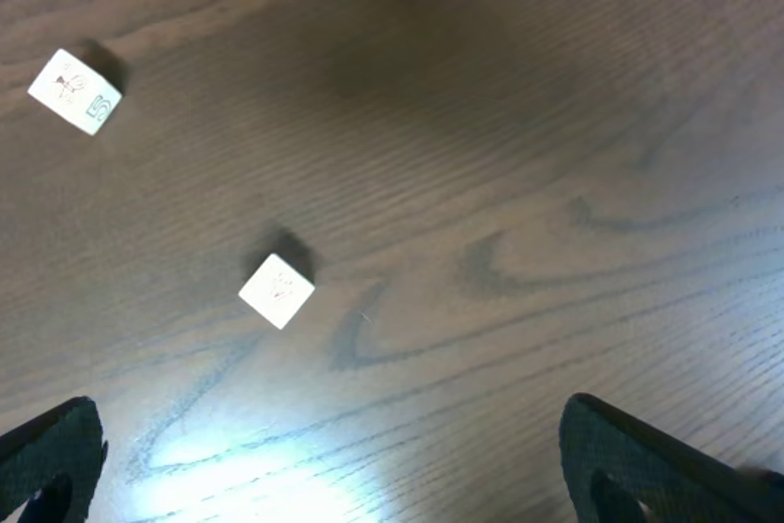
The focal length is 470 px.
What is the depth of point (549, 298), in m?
0.293
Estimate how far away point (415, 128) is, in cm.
29.2
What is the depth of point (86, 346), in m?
0.280
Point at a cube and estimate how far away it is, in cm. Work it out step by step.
Location: (71, 89)
Edge pixels: (60, 114), (91, 70)
Span in the image = sqrt((91 - 60)^2 + (114 - 70)^2) = 54 px
Real span ≈ 2.9 cm
Depth = focal length * real span / span in the image = 470 * 2.9 / 54 = 25.2 cm
